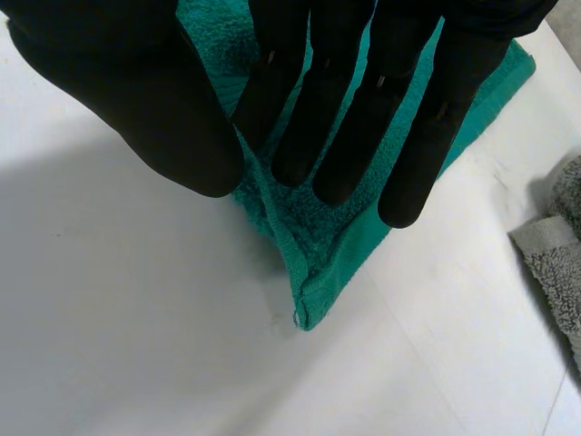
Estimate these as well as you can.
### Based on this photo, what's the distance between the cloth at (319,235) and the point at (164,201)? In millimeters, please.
Looks like 63 millimeters.

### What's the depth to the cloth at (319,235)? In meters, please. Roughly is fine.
Maybe 0.15 meters.

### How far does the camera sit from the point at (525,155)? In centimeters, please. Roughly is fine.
Maybe 30 centimeters.

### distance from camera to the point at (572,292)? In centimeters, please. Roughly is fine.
The depth is 20 centimeters.

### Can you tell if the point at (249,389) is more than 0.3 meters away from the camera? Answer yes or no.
no

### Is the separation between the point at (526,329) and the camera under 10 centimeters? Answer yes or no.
no

